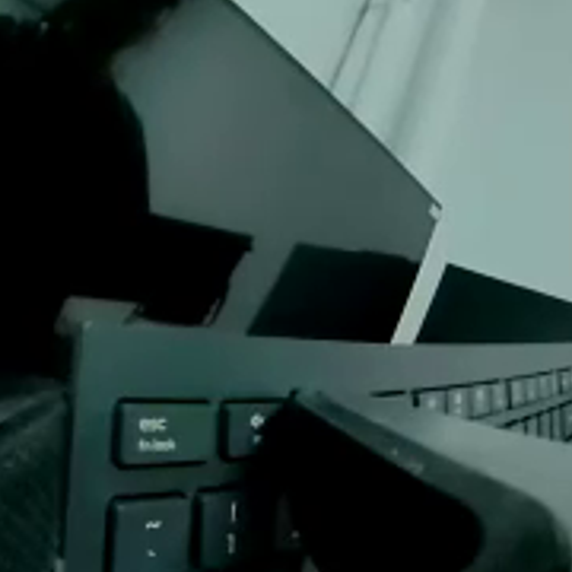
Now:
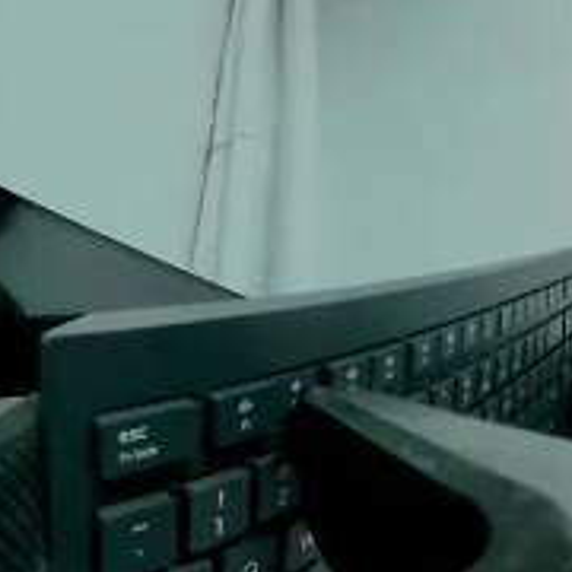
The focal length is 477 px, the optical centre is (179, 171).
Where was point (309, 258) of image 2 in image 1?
[438, 147]
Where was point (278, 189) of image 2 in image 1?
[424, 70]
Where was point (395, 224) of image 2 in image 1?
[533, 142]
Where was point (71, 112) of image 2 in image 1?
out of view
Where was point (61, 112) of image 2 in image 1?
out of view
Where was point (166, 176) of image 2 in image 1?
[317, 23]
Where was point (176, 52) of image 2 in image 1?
out of view
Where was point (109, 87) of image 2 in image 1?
out of view
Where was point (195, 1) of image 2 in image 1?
out of view
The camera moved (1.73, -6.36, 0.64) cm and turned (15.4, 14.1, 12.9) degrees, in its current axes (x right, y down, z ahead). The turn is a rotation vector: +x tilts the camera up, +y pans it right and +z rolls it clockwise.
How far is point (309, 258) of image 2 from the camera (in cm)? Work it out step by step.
Same point in image 1: (438, 147)
Lens distortion: too large to triangulate
Estimated depth: about 90.3 cm
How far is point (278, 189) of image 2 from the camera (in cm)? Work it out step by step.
Same point in image 1: (424, 70)
Lens distortion: too large to triangulate
Estimated depth: about 100.5 cm
